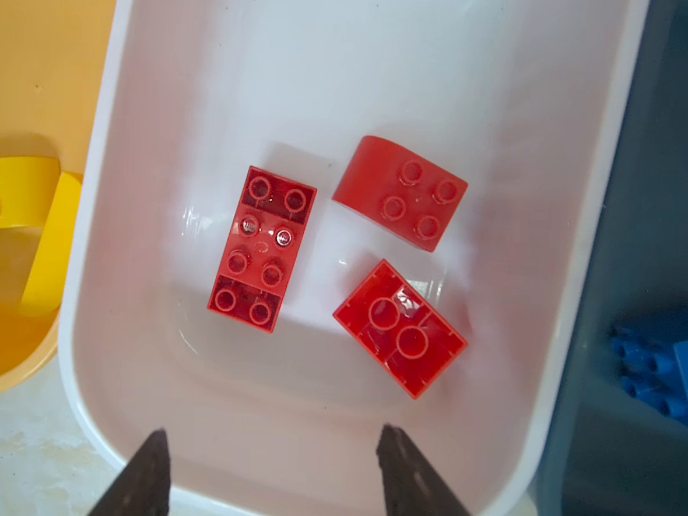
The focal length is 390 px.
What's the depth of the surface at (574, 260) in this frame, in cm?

Its depth is about 13.5 cm.

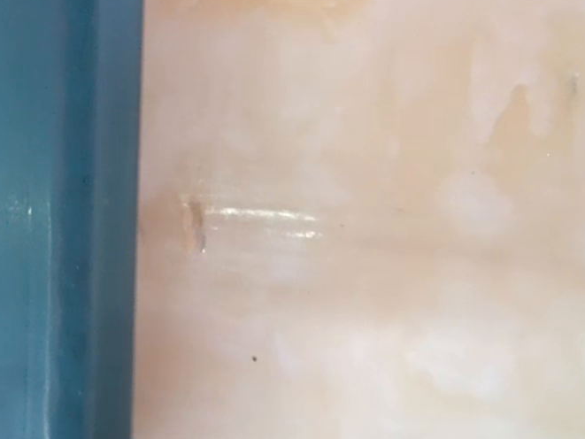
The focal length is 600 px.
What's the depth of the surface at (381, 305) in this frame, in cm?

Its depth is about 15.4 cm.

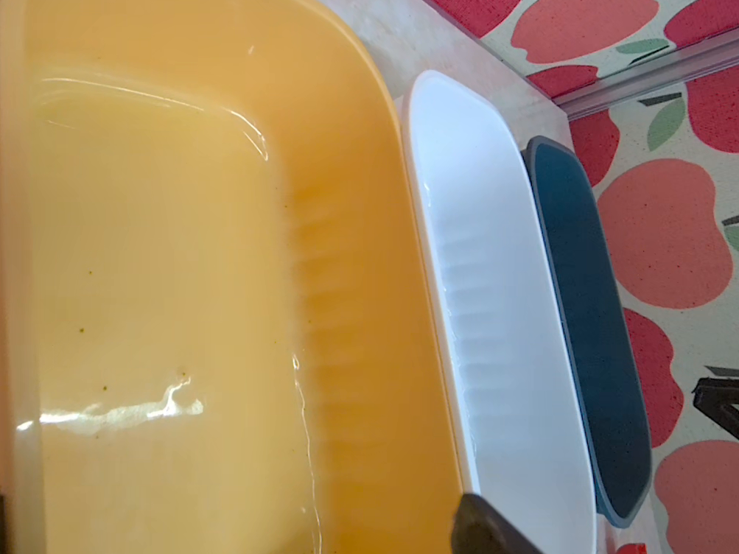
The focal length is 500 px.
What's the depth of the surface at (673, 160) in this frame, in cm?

Its depth is about 78.8 cm.

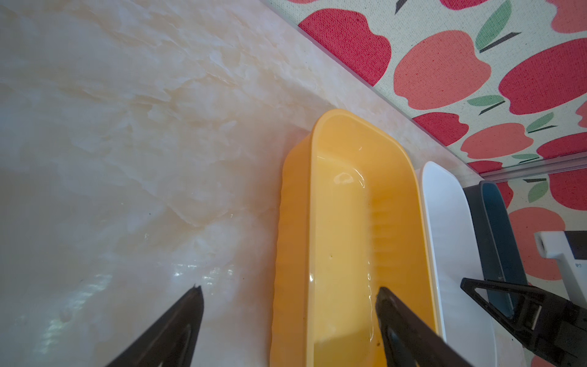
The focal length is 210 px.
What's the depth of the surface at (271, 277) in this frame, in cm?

Its depth is about 18.5 cm.

